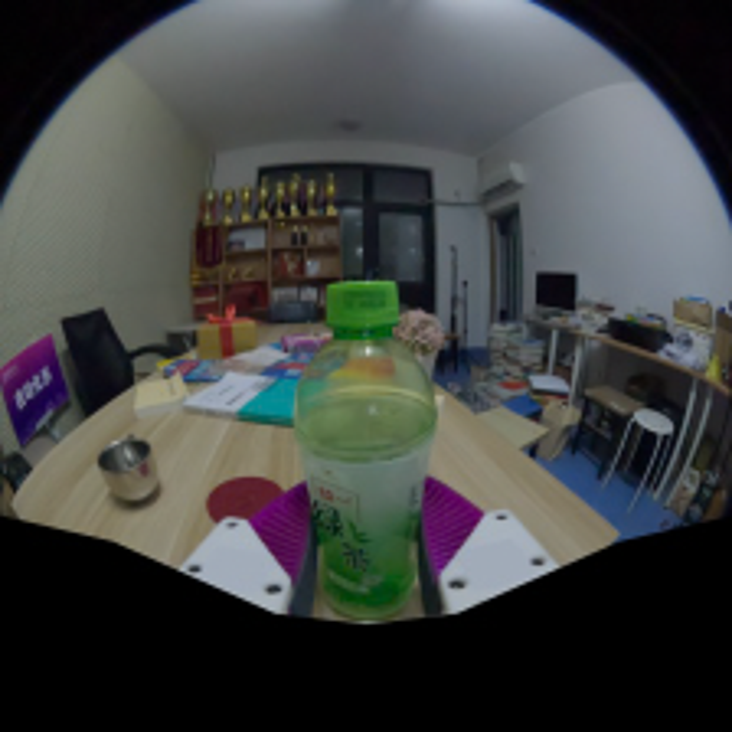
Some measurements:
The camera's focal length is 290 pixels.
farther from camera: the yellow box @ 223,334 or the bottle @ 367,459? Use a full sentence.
Of the yellow box @ 223,334 and the bottle @ 367,459, the more distant from the viewpoint is the yellow box.
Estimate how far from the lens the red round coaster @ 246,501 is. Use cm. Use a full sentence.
The red round coaster @ 246,501 has a depth from the camera of 25.0 centimetres.
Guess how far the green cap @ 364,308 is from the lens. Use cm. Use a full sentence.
The depth of the green cap @ 364,308 is 9.6 centimetres.
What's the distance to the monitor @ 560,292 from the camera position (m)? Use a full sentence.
The monitor @ 560,292 is at a depth of 2.031 metres.
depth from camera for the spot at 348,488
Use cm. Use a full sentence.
The camera is separated from the spot at 348,488 by 9.1 centimetres.
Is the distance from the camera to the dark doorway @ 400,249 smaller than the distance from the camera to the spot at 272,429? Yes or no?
no
